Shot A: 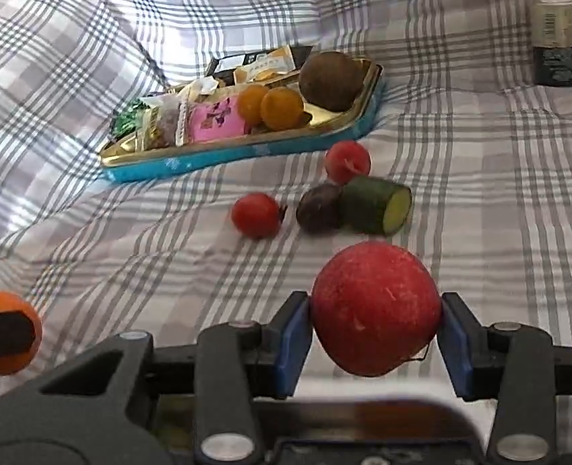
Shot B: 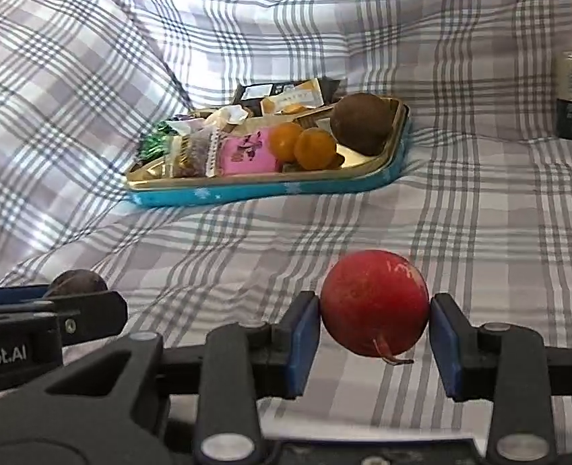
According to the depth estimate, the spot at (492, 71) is 51.8 centimetres from the camera.
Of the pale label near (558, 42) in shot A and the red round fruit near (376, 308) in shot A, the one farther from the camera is the pale label.
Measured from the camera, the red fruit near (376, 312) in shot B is 12.9 centimetres away.
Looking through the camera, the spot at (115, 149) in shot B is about 59.6 centimetres away.
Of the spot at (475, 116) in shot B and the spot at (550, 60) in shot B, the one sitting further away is the spot at (475, 116) in shot B.
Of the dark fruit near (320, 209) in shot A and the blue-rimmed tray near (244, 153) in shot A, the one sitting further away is the blue-rimmed tray.
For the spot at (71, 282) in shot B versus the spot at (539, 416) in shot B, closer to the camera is the spot at (539, 416) in shot B.
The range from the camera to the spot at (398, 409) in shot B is 26.4 centimetres.
